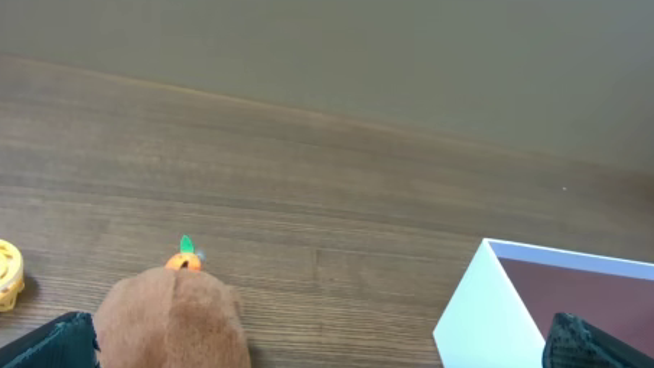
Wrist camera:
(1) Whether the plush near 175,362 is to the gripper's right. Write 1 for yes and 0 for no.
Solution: 0
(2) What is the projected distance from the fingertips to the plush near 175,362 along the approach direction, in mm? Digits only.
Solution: 63
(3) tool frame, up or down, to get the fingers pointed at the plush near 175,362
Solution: down
